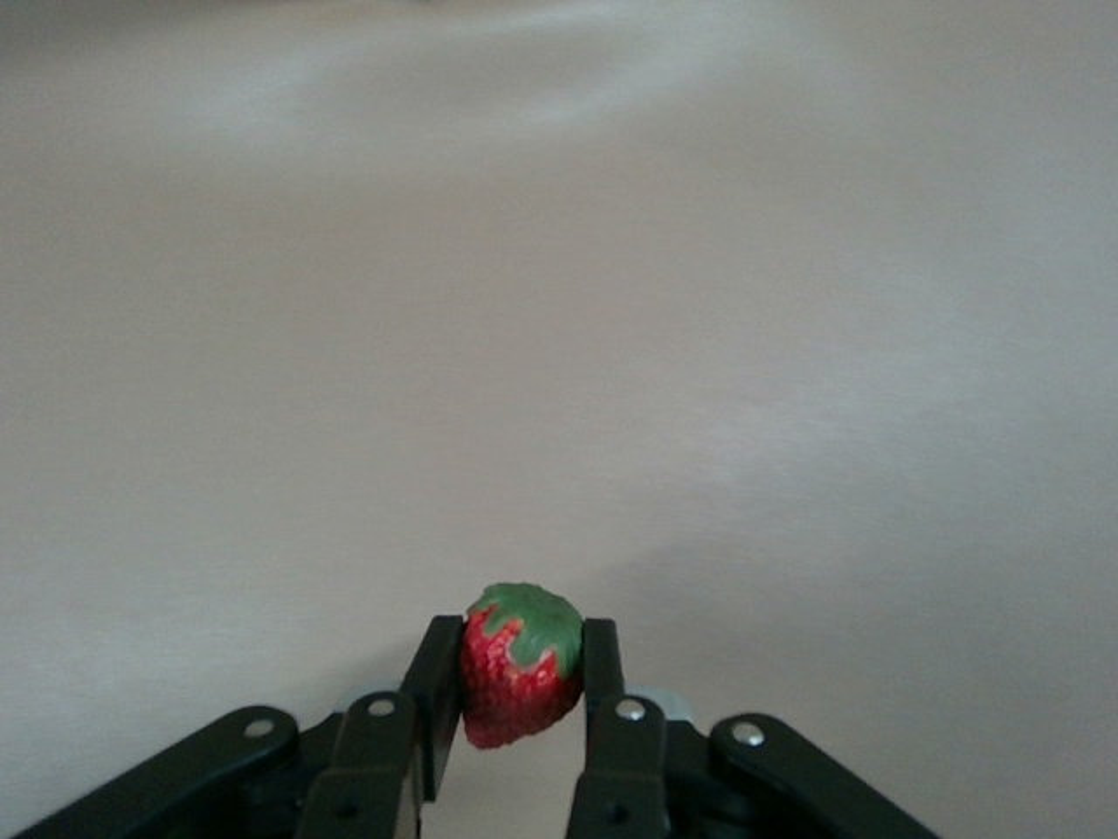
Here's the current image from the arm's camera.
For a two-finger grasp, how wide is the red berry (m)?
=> 0.026
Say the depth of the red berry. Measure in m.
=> 0.137
